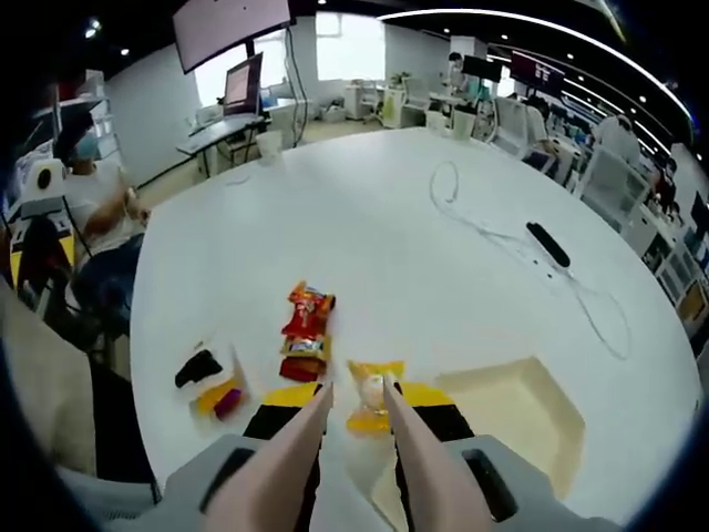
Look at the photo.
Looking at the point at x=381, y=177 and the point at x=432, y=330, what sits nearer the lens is the point at x=432, y=330.
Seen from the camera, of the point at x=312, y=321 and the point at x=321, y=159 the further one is the point at x=321, y=159.
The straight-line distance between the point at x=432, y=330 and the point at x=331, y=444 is 15 cm.
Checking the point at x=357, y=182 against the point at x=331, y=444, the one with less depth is the point at x=331, y=444.
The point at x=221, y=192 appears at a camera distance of 46 cm.
